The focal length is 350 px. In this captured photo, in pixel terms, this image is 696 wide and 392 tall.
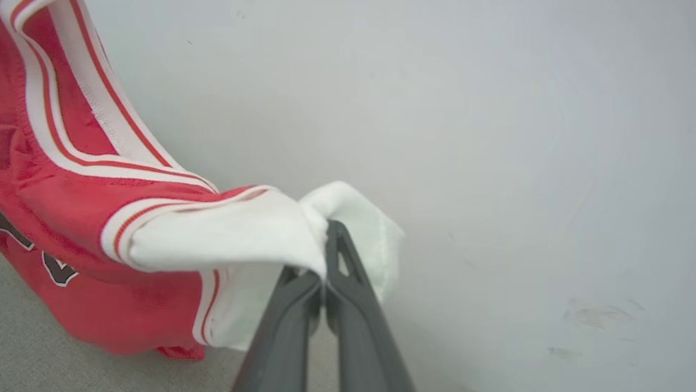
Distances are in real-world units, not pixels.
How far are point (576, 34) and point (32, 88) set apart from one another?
53.1 centimetres

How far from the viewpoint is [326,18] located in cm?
53.2

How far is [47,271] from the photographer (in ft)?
0.870

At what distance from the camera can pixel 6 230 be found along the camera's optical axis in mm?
259

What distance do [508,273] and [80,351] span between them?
1.939ft

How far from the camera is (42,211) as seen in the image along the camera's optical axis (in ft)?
0.482

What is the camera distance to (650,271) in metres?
0.499

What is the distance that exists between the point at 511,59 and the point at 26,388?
63.2 cm

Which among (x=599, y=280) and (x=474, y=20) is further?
(x=599, y=280)

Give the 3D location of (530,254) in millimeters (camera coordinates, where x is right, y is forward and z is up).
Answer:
(284, 554, -92)

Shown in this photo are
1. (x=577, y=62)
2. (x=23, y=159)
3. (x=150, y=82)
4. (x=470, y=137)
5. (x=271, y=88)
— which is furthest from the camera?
(x=150, y=82)

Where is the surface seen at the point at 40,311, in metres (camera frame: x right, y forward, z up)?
(-0.308, 0.310, -0.115)

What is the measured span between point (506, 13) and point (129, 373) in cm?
58.4

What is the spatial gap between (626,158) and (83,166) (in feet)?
1.881

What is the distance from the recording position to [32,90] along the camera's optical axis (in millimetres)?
178

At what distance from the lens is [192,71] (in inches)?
26.31

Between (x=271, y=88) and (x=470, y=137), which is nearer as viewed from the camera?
(x=470, y=137)

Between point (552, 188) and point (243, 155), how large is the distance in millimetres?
546

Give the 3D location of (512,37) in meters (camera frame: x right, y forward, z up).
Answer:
(0.207, 0.457, 0.199)

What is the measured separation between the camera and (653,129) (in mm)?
438

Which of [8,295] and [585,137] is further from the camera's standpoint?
[585,137]

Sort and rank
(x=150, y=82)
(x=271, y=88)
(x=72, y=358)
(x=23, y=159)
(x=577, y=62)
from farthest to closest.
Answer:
1. (x=150, y=82)
2. (x=271, y=88)
3. (x=577, y=62)
4. (x=72, y=358)
5. (x=23, y=159)

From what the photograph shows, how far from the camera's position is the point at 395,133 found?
56.2 cm
